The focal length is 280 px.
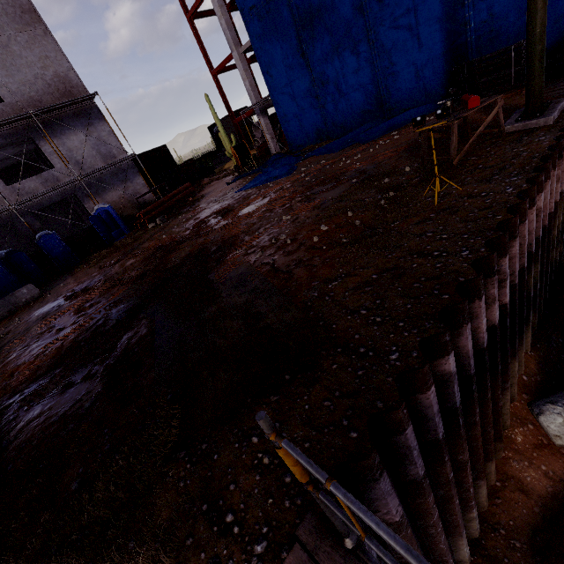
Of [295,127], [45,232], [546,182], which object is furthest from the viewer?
[295,127]

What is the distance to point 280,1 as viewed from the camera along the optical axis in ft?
50.4

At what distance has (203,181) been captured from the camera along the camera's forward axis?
29.1 m

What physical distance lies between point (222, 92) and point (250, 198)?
18167 mm

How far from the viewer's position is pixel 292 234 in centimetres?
703

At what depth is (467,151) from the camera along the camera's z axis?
701 centimetres

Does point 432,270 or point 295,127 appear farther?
point 295,127

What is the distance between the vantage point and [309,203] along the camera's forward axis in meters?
8.66

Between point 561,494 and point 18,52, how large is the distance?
30156 millimetres

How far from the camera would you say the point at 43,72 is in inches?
701

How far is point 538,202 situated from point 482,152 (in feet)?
7.37

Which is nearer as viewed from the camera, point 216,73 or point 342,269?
point 342,269

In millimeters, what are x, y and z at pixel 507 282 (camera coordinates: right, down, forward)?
(3362, 7, 4211)

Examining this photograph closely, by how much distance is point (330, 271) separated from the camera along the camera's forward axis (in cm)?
486

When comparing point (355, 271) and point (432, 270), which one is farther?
point (355, 271)

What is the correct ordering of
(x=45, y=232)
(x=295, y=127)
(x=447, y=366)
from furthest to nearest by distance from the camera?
(x=295, y=127) → (x=45, y=232) → (x=447, y=366)

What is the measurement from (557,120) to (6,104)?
26.1m

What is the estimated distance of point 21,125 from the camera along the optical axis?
56.9 feet

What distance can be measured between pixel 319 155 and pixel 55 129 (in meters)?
17.5

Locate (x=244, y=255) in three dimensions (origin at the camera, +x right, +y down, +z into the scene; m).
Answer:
(-0.95, -0.68, 7.18)

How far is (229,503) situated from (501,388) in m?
5.52

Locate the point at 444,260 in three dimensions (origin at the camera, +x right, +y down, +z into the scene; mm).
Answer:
(2265, -301, 3928)

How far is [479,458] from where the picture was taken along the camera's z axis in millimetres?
4738
